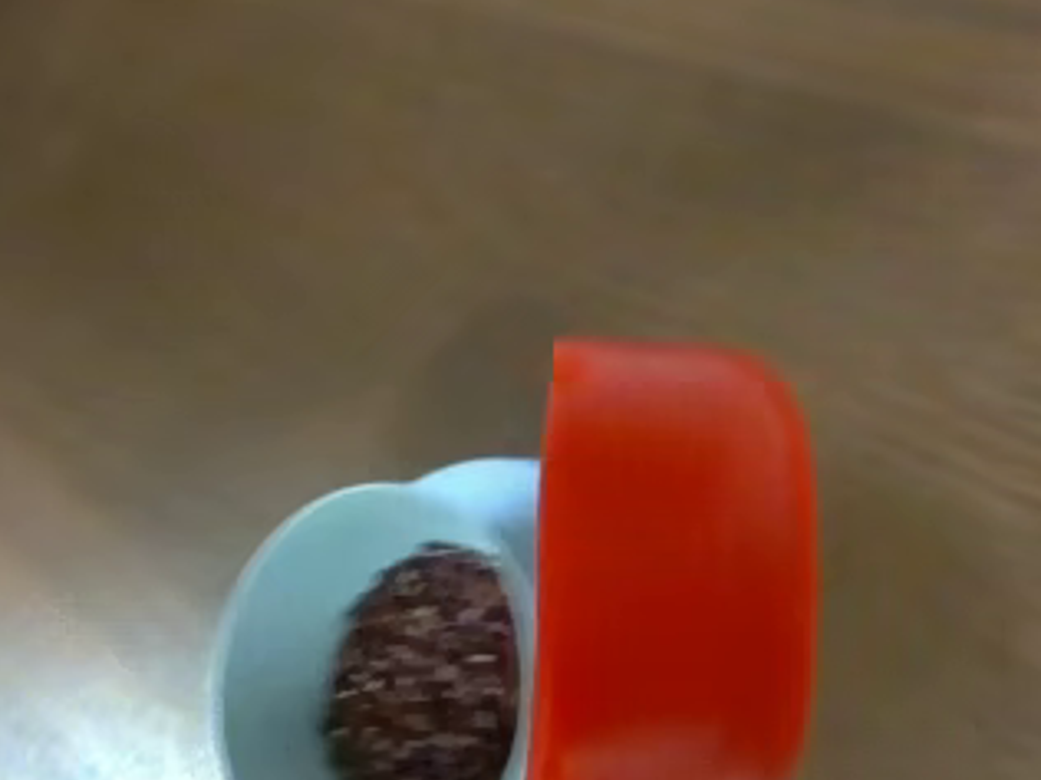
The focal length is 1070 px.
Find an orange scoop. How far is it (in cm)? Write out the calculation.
Location: (673, 459)
Opposite edges: (537, 668), (807, 686)
Apparent size = sqrt((807 - 537)^2 + (686 - 668)^2) = 271 px
Actual size: about 2.6 cm
Depth = focal length * actual size / apparent size = 1070 * 2.6 / 271 = 10.3 cm
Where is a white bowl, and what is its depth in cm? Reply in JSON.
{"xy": [373, 521], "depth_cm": 34.1}
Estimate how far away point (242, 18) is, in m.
0.523
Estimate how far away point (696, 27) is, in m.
0.389
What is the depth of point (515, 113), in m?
0.425
